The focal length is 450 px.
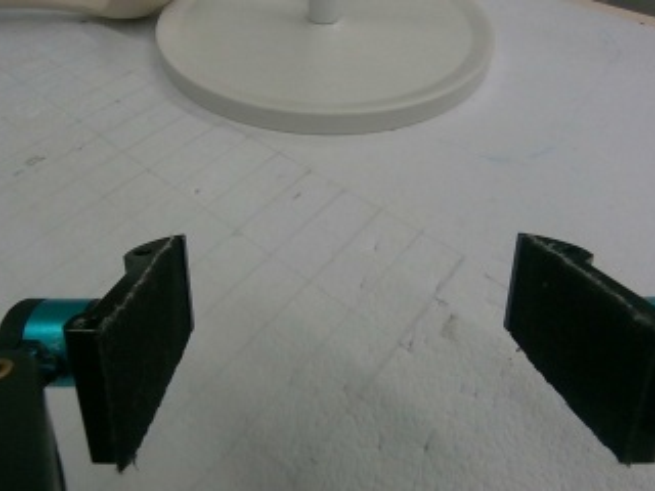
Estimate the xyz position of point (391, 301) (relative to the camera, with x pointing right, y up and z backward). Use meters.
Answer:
(0.023, -0.020, -0.162)

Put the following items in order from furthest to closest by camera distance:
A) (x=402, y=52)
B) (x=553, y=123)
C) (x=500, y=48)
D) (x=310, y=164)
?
1. (x=500, y=48)
2. (x=402, y=52)
3. (x=553, y=123)
4. (x=310, y=164)

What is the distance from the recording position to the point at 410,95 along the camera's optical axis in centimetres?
22.8

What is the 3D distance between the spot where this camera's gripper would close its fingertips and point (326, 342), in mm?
46

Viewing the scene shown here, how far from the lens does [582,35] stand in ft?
0.98

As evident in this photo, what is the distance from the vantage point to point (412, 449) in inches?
5.12

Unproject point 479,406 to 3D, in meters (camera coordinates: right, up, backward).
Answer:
(0.047, -0.049, -0.139)

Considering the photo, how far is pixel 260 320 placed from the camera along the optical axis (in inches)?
6.08

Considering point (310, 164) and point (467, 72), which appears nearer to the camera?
point (310, 164)

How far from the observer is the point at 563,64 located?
0.27 m

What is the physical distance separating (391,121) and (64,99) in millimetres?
178

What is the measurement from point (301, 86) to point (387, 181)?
72 millimetres

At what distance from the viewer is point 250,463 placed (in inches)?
4.93

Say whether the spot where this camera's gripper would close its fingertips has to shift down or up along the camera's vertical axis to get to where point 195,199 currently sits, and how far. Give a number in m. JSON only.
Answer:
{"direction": "up", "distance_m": 0.026}

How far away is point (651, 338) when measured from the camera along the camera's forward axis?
67mm

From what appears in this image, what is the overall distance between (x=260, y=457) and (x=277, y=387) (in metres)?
0.02

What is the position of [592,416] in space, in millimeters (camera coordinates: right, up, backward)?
(47, -30, -81)

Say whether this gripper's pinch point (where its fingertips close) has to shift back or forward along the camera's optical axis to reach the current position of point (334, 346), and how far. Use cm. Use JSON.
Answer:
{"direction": "forward", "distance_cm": 3.7}

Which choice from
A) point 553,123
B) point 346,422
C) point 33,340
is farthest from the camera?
point 553,123

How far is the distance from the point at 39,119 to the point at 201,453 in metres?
0.20

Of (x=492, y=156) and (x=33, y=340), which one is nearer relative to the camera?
(x=33, y=340)

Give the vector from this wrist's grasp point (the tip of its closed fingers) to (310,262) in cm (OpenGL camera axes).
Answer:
(-0.9, 0.0, -5.9)

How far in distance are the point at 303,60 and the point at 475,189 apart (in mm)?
120

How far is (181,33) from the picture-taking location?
0.26m

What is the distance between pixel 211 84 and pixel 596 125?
200 millimetres

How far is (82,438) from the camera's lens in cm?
12.3

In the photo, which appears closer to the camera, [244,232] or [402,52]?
[244,232]
